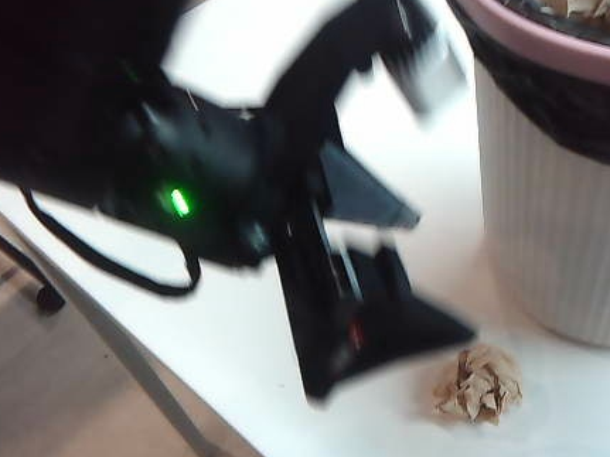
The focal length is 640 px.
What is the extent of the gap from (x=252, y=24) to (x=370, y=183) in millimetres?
565

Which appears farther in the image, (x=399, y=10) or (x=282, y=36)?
(x=282, y=36)

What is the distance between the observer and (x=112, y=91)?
0.670 ft

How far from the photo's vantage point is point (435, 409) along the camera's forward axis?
0.44 metres

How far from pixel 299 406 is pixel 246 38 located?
0.50 metres

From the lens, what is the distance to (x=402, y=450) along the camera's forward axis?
0.43 meters

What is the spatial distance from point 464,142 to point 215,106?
408mm

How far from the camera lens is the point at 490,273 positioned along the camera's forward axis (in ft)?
1.66

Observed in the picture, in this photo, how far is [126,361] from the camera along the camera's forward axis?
0.98 m

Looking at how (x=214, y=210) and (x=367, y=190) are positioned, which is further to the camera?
(x=367, y=190)

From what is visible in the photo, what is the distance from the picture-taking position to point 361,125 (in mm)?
659

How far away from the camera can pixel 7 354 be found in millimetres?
1540

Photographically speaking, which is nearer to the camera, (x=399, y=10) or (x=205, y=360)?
(x=399, y=10)

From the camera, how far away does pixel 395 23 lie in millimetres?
215

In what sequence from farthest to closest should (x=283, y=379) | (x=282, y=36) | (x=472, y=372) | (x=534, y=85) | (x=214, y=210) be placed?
1. (x=282, y=36)
2. (x=283, y=379)
3. (x=472, y=372)
4. (x=534, y=85)
5. (x=214, y=210)

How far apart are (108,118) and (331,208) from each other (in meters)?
0.13

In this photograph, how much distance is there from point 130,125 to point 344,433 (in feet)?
0.96

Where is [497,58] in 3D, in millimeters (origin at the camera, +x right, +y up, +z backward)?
(94, 83, -309)

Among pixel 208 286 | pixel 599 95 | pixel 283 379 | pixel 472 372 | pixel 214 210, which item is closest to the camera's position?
pixel 214 210

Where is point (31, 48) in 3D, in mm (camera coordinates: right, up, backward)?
(-73, 48, -185)

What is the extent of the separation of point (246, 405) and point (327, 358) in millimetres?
273

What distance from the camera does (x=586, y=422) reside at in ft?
1.35

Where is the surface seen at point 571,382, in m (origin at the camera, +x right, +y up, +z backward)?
(0.186, -0.108, -0.431)
